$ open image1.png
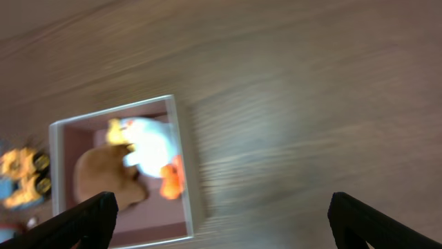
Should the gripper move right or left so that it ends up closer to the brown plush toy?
left
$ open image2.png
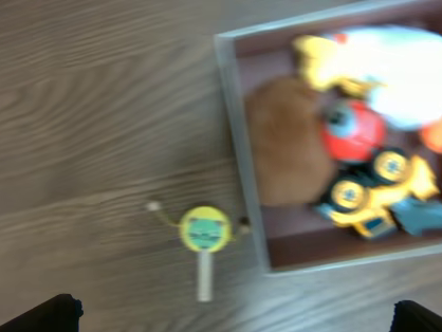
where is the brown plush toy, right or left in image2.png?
right
